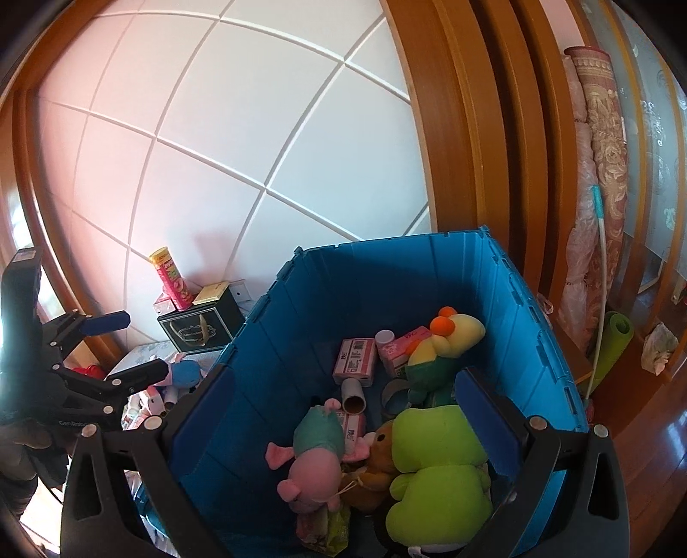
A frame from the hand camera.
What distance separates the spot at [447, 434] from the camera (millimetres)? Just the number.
266
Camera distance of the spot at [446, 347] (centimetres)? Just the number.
42.7
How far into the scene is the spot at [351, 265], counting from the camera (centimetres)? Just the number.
57.7
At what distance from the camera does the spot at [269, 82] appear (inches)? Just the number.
20.6
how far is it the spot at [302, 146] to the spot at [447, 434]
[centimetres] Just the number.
70.9
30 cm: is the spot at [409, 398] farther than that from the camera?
yes
